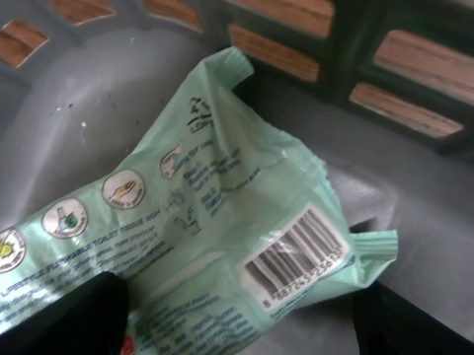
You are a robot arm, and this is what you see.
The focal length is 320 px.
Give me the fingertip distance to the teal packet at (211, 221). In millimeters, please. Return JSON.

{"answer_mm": 25}

